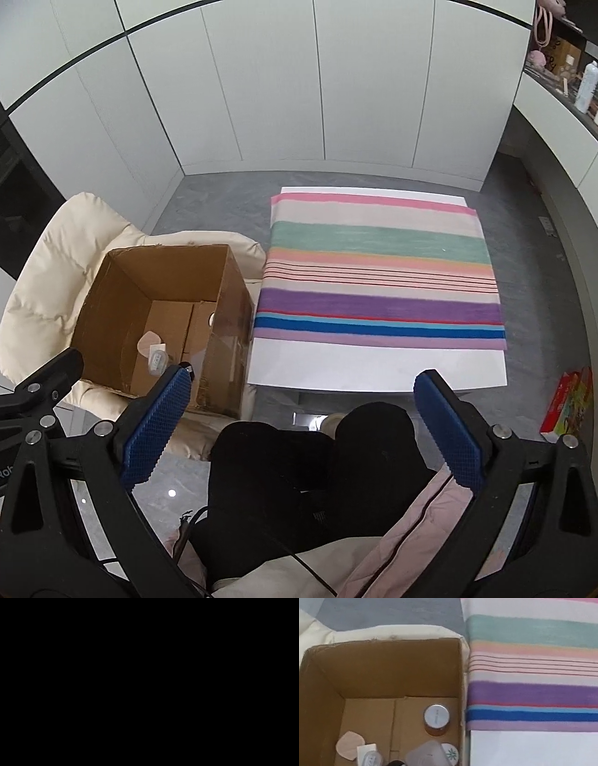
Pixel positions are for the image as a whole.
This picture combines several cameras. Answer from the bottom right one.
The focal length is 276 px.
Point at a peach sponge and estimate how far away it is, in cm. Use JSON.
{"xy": [349, 744], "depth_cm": 60.6}
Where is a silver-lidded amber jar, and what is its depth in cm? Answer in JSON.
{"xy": [436, 718], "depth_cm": 56.1}
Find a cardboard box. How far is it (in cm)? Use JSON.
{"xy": [306, 706], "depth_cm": 50.9}
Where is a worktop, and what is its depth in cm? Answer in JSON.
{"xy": [572, 755], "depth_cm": 49.0}
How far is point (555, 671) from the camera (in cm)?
57.5
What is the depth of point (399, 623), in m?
1.307
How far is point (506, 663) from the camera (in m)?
0.604
